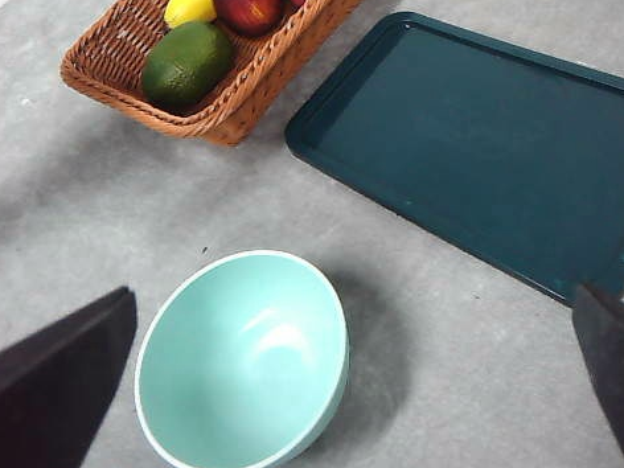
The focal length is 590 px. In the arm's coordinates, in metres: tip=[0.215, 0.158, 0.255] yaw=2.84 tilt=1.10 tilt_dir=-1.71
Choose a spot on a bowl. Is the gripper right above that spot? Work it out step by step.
Bowl: pixel (245, 361)
Going straight down, the gripper lands: below the picture
Error right in the picture ≈ -0.139 m
Error up in the picture ≈ 0.087 m
Picture right, in the arm's axes = (cos(yaw), sin(yaw)) = (cos(2.84), sin(2.84)) = (-0.955, 0.297)
Picture up, in the arm's axes = (-sin(yaw), cos(yaw)) = (-0.297, -0.955)
Move = error right * picture right + error up * picture up = -0.139 * (-0.955, 0.297) + 0.087 * (-0.297, -0.955) = (0.107, -0.124) m
New position = tip + move = (0.215, 0.158) + (0.107, -0.124) = (0.322, 0.034) m
Length of the move = sqrt(0.107^2 + (-0.124)^2) = 0.164 m
Lined up (within 0.02 m)? 0.164 >= 0.02, so no
